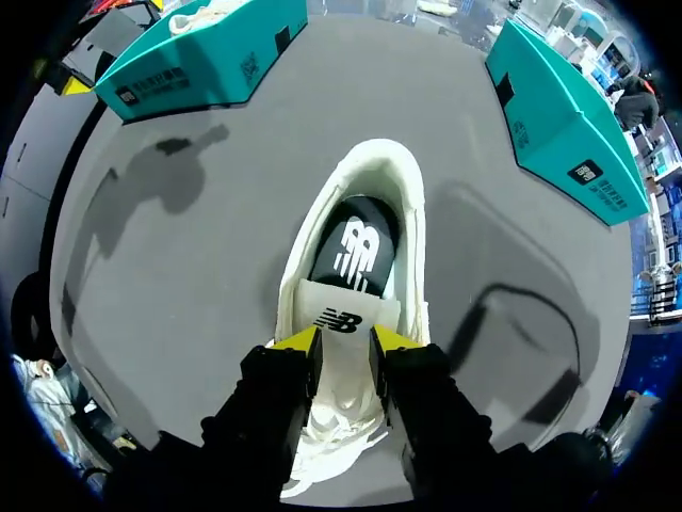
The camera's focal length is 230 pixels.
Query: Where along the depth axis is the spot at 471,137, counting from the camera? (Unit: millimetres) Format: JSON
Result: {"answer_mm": 247}
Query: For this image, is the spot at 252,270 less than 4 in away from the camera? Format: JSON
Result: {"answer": false}
